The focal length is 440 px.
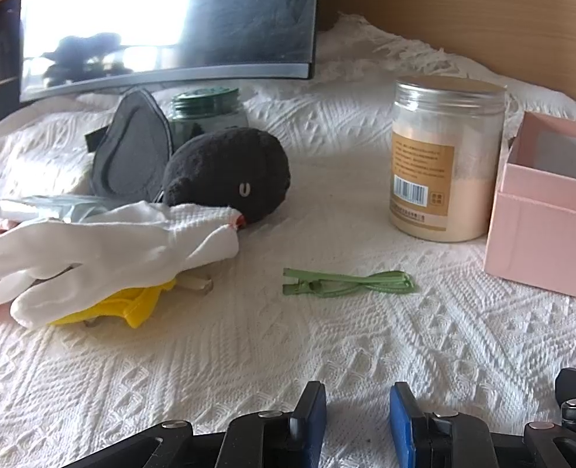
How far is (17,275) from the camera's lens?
19.3 cm

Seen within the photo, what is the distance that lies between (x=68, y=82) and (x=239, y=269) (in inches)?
24.73

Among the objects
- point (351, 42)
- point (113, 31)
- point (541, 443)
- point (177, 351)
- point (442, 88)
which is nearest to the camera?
point (541, 443)

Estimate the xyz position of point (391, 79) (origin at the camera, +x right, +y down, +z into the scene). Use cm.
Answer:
(10.4, -16.6, 43.6)

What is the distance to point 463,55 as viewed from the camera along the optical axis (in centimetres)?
43.8

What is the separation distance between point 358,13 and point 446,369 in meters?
0.455

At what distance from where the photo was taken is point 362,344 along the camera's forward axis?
0.632ft

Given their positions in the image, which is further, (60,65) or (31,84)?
(31,84)

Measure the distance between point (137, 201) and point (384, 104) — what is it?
0.845 feet

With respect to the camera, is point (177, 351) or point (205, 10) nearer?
point (177, 351)

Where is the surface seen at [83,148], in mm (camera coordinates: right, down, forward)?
(-227, -99, 440)

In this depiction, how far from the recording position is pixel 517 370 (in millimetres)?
168

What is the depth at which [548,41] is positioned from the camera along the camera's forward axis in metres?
0.376

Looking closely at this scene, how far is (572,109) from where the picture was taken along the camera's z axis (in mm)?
358

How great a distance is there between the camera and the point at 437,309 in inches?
8.42

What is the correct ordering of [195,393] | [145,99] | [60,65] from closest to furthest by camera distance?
[195,393] < [145,99] < [60,65]

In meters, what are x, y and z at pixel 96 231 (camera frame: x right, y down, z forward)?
(-0.099, -0.004, 0.210)

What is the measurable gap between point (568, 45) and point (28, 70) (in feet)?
3.101

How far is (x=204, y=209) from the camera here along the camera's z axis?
262 millimetres

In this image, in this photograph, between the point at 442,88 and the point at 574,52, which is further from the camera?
the point at 574,52

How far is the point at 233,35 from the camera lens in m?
0.448

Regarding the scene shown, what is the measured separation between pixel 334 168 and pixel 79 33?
534 mm

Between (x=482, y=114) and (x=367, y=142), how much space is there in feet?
0.608
